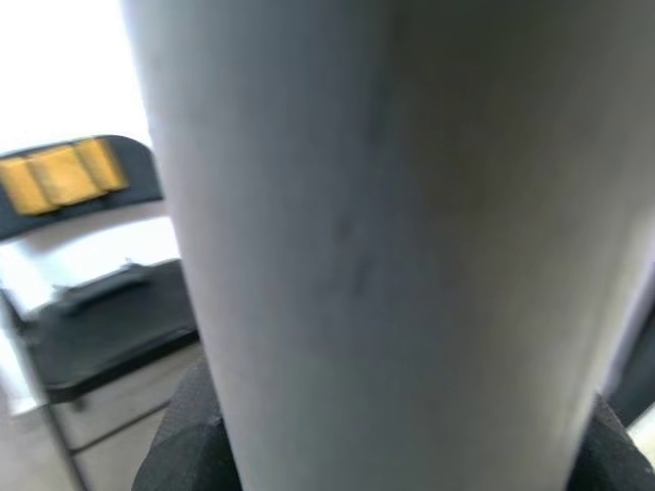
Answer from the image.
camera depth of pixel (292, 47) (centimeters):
4.0
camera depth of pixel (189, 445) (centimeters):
6.4
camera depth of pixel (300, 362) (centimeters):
5.4
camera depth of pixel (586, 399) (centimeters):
6.1
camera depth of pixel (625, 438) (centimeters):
6.6
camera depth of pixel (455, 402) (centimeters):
5.3
